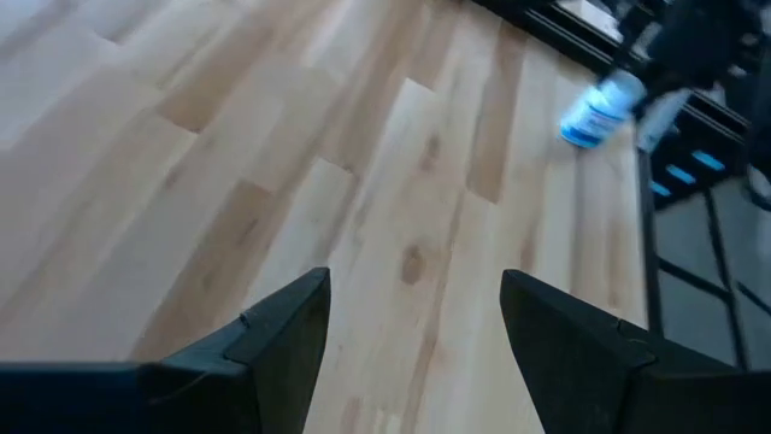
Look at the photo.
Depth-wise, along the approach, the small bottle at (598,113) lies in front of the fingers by 0.361 m.
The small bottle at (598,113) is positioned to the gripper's right.
